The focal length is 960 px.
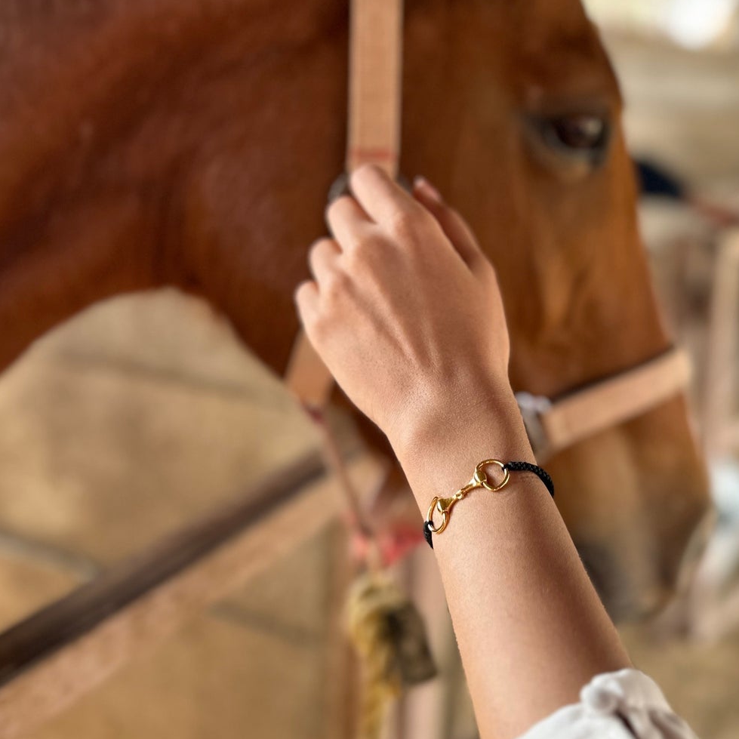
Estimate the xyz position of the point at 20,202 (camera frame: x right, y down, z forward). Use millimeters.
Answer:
(-262, -126, 739)

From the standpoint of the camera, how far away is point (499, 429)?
1.38ft

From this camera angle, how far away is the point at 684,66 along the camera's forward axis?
4903 millimetres

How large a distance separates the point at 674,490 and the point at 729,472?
225 cm

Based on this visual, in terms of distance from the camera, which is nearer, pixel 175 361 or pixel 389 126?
pixel 389 126

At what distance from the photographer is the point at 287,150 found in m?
0.75

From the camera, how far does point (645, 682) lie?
0.37 m

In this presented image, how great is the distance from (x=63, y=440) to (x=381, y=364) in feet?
3.93

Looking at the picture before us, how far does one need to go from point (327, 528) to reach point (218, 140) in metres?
0.74

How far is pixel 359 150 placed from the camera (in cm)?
72

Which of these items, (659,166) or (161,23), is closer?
(161,23)

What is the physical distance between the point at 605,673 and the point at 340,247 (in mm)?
285

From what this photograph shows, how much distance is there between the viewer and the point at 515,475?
41 cm

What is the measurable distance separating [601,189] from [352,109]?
22cm

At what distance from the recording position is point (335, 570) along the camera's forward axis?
1.38m

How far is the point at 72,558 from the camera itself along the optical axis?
5.15 ft

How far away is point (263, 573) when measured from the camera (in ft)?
4.70

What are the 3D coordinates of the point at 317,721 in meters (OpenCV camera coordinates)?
(-0.08, 0.52, 1.45)

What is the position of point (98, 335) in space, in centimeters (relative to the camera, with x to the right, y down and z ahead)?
(-41, -5, 150)

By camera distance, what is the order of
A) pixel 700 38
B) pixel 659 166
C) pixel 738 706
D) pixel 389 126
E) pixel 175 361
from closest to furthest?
pixel 389 126, pixel 175 361, pixel 738 706, pixel 659 166, pixel 700 38

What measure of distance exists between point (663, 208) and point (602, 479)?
2309 mm

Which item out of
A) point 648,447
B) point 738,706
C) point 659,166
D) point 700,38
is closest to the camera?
point 648,447
